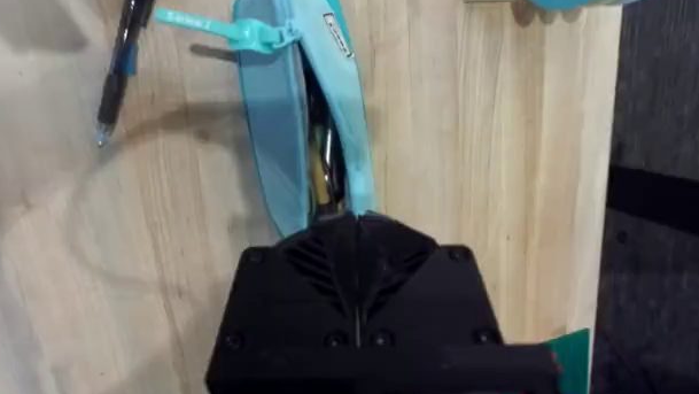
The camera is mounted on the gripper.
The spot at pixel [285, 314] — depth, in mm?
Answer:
131 millimeters
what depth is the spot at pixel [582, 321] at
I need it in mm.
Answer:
481 millimeters
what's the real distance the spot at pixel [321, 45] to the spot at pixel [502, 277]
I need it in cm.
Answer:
30.7 centimeters
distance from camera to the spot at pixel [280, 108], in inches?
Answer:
10.4 inches
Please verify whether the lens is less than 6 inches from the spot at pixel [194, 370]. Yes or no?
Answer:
no
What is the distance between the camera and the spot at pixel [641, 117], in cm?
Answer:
152.6 centimeters
